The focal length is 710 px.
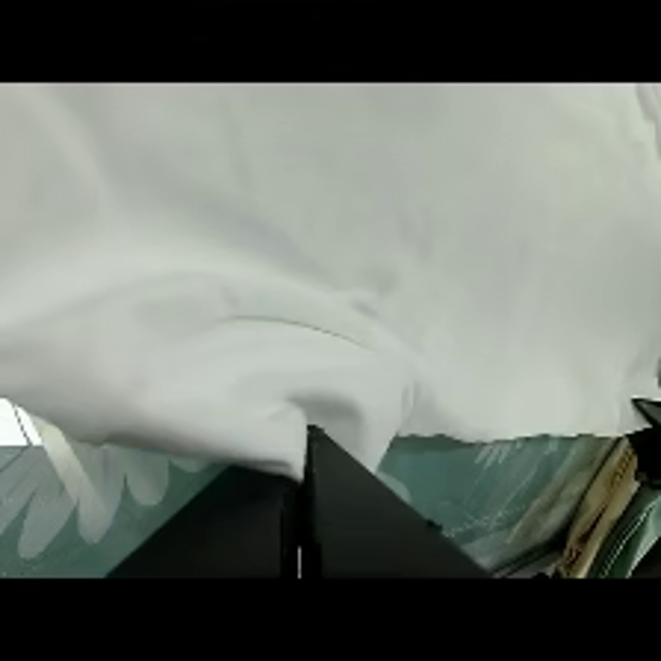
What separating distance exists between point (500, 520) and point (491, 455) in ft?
0.354

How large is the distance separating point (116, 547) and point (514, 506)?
380 millimetres

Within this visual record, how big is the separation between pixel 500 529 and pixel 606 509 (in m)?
0.266

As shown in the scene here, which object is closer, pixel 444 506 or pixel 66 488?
pixel 66 488

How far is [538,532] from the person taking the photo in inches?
24.93

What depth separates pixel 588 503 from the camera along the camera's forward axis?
0.742 m

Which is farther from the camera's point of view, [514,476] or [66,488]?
[514,476]

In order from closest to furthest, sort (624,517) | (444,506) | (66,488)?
(66,488) → (444,506) → (624,517)

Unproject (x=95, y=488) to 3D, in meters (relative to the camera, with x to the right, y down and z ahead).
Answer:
(-0.061, 0.042, 0.203)

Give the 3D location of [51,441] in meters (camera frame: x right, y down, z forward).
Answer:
(-0.066, 0.026, 0.183)

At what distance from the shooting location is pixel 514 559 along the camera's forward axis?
0.618m

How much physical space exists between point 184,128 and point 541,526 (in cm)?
55.8

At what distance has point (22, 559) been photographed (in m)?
0.196

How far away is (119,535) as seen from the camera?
0.220 meters

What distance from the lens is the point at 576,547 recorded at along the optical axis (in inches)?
29.01

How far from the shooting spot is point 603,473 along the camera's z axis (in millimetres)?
734

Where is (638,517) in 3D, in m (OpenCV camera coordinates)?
(0.341, 0.182, 0.730)

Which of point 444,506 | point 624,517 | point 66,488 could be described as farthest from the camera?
point 624,517

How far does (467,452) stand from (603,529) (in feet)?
1.351

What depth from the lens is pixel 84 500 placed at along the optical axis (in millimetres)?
202

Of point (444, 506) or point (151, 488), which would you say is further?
point (444, 506)

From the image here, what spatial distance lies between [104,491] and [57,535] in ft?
0.057

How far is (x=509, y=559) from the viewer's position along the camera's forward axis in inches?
23.82
